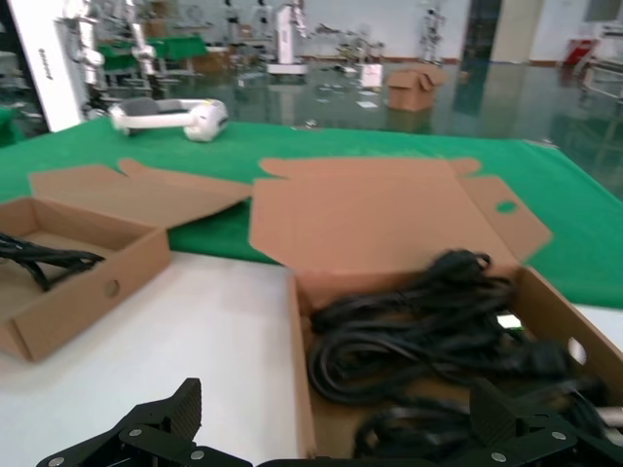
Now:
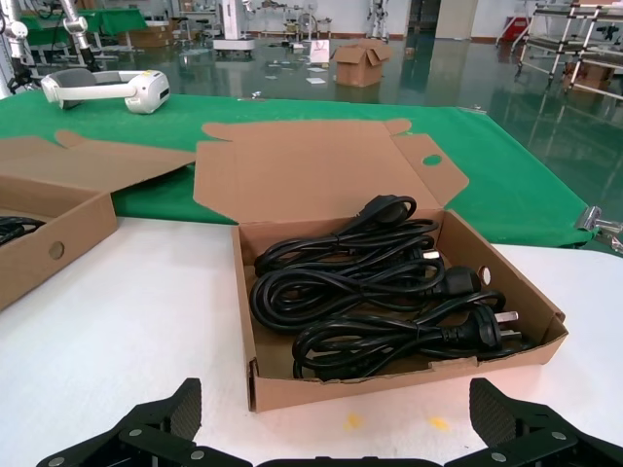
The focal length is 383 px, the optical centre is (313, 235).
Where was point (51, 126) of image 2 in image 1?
[115, 153]
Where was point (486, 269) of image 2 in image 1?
[575, 341]
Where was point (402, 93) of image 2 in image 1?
[455, 118]
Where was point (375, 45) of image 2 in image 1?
[428, 69]
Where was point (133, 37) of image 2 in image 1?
[195, 62]
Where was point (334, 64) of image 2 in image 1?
[386, 88]
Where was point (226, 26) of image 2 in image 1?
[281, 51]
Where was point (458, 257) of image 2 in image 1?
[538, 322]
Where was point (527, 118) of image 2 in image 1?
[591, 144]
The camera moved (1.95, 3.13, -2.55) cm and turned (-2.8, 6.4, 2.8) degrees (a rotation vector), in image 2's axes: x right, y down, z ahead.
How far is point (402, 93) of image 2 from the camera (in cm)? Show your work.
Match in image 1: (455, 118)
Lens distortion: small
With the camera's turn undone = (455, 118) rotated by (2.8, -6.4, -2.8) degrees = (404, 96)
Shift in y = 96 - 93 = 3 px, too small to triangulate
Estimated depth ≈ 334.7 cm
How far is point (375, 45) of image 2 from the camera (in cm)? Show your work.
Match in image 1: (428, 69)
Lens distortion: small
With the camera's turn undone = (428, 69) rotated by (2.8, -6.4, -2.8) degrees = (376, 46)
Shift in x = 376 - 375 = 1 px, too small to triangulate
Estimated depth ≈ 324.6 cm
